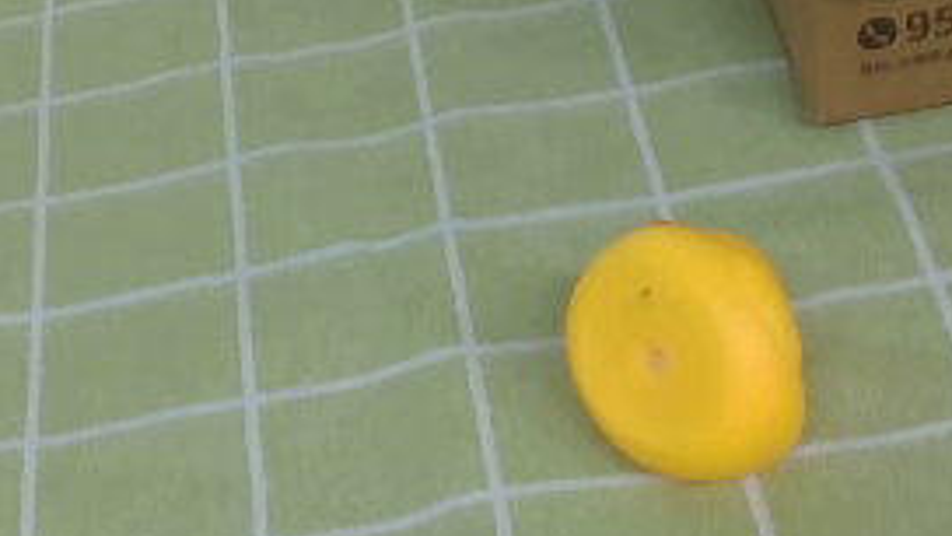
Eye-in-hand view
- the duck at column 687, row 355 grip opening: 2 in.
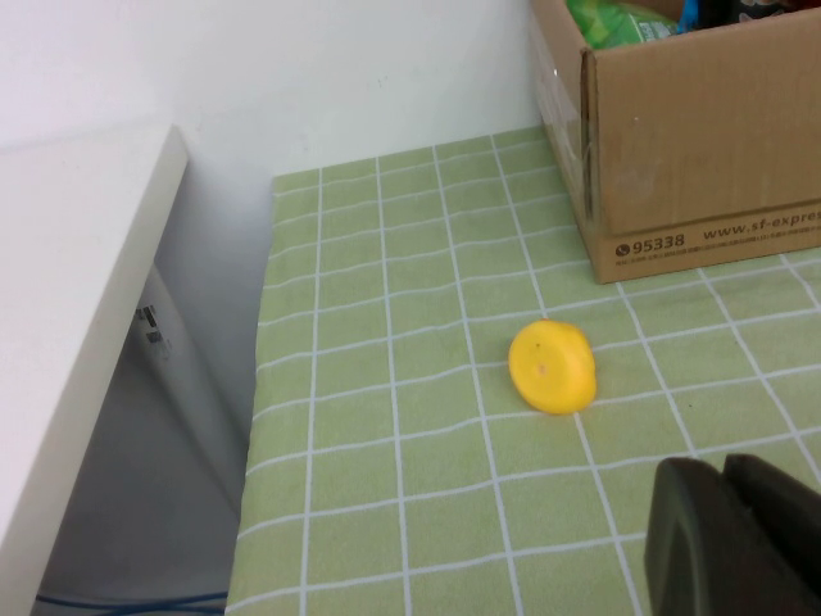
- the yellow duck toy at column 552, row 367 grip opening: 2 in.
